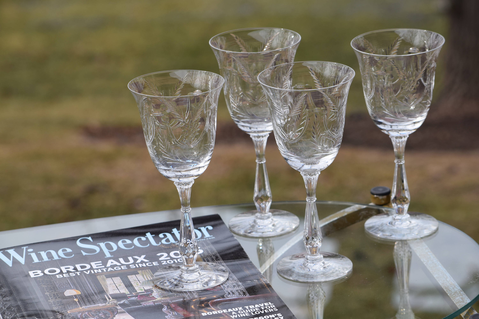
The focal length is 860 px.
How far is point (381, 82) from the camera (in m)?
0.85
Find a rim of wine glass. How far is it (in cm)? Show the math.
Pixel: (307, 89)
Edge pixels: (257, 80), (355, 74)
Span in the image = sqrt((355 - 257)^2 + (80 - 74)^2) = 98 px
Physical span: about 8.7 cm
Distance = focal length * physical span / span in the image = 860 * 8.7 / 98 = 76.3 cm
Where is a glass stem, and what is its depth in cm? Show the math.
Pixel: (312, 224)
Edge pixels: (310, 174), (314, 268)
Span in the image = sqrt((314 - 310)^2 + (268 - 174)^2) = 94 px
Physical span: about 8.9 cm
Distance = focal length * physical span / span in the image = 860 * 8.9 / 94 = 81.4 cm
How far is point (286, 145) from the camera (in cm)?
77.7
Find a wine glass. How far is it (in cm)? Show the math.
Pixel: (181, 156)
Edge pixels: (176, 70), (191, 290)
Span in the image = sqrt((191 - 176)^2 + (290 - 70)^2) = 221 px
Physical span: about 19.8 cm
Distance = focal length * physical span / span in the image = 860 * 19.8 / 221 = 77.0 cm
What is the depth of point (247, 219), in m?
0.96
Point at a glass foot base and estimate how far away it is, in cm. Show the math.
Pixel: (191, 278)
Edge pixels: (153, 280), (227, 274)
Span in the image = sqrt((227 - 153)^2 + (280 - 274)^2) = 74 px
Physical span: about 7.1 cm
Distance = focal length * physical span / span in the image = 860 * 7.1 / 74 = 82.5 cm
